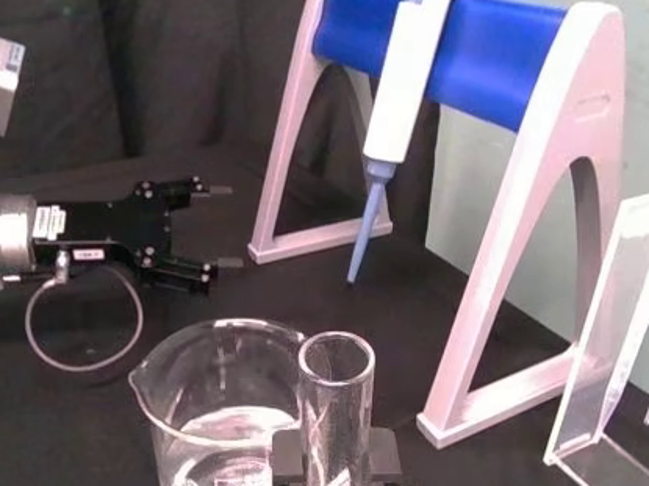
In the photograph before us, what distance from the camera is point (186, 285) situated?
1.445 ft

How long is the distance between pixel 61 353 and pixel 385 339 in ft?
0.89

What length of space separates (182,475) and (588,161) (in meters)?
0.28

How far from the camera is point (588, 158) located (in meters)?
0.37

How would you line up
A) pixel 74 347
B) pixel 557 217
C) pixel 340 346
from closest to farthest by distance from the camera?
pixel 340 346, pixel 74 347, pixel 557 217

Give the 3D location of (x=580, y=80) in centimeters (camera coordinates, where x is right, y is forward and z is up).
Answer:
(13.4, 33.3, 8.5)

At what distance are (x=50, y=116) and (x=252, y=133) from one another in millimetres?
298

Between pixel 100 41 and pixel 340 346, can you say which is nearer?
pixel 340 346

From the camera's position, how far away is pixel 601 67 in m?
0.34

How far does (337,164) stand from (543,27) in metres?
0.68

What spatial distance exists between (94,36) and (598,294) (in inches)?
26.94

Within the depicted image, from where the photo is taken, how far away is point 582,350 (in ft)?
1.20

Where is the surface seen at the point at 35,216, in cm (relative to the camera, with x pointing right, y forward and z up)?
(-20.8, 43.0, 1.9)

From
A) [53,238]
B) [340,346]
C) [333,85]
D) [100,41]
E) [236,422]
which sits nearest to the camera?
[340,346]

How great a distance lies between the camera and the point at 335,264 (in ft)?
2.09

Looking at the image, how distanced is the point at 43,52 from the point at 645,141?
73.8cm

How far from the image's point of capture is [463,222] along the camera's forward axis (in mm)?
1054

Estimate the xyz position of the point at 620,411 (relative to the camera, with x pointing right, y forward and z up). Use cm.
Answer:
(21.1, 44.9, -12.1)

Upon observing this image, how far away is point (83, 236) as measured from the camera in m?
0.43

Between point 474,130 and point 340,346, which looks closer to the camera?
point 340,346

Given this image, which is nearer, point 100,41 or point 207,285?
point 207,285

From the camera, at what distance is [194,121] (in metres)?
0.91

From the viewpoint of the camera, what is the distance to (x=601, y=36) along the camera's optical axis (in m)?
0.33
